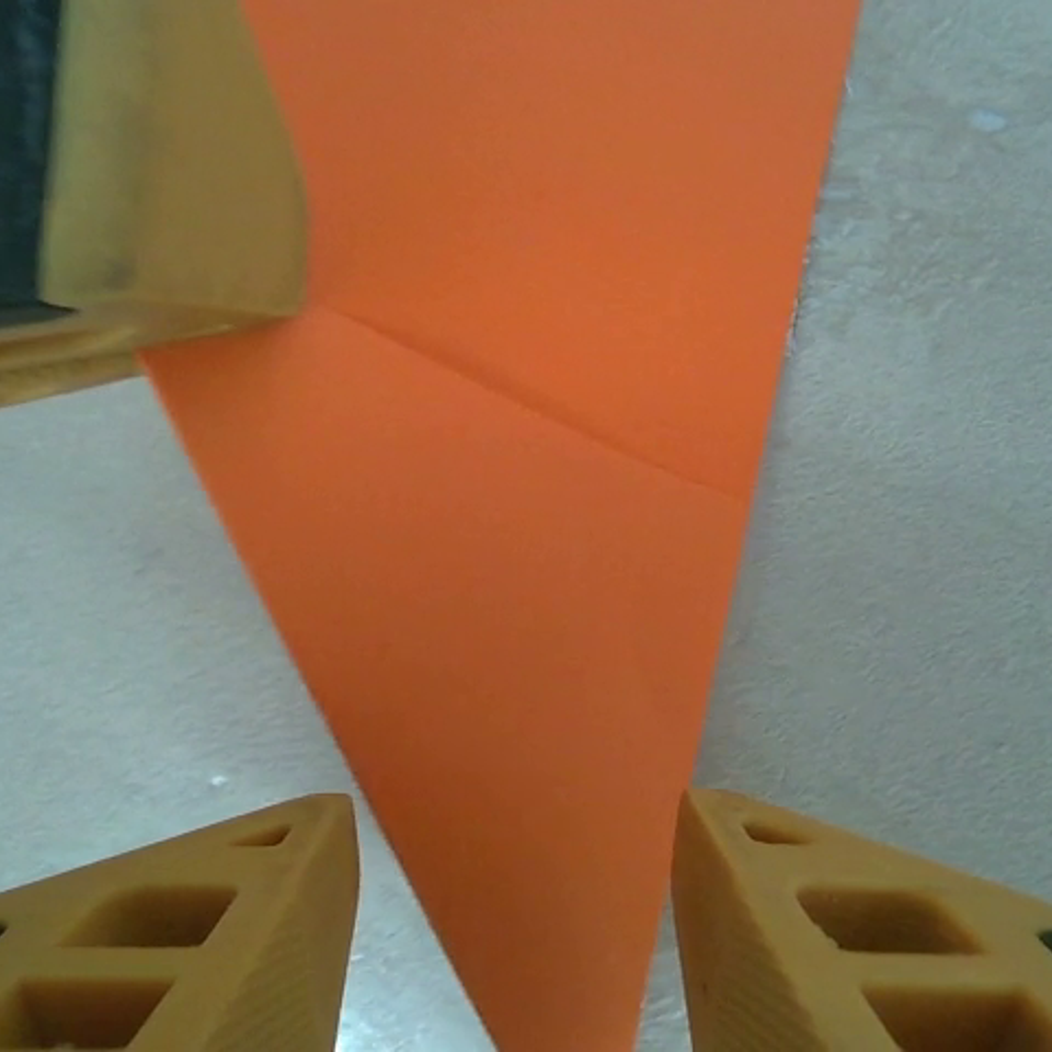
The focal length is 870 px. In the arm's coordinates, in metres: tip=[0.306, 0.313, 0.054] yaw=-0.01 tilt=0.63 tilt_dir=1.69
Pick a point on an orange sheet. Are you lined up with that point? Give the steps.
Orange sheet: at (489, 224)
Where the gripper would land, going straight down: (534, 800)
Gap right in the picture: about -0.006 m
Gap up in the picture: about 0.084 m
Picture right, in the arm's axes = (cos(yaw), sin(yaw)) = (cos(-0.01), sin(-0.01)) = (1.000, -0.010)
Picture up, in the arm's axes = (-sin(yaw), cos(yaw)) = (0.010, 1.000)
Move = gap right * picture right + gap up * picture up = -0.006 * (1.000, -0.010) + 0.084 * (0.010, 1.000) = (-0.005, 0.084) m
Target = tip + move = (0.306, 0.313) + (-0.005, 0.084) = (0.301, 0.397) m
Distance to move = sqrt((-0.005)^2 + 0.084^2) = 0.084 m
Lined up (within 0.02 m)? 0.084 >= 0.02, so no
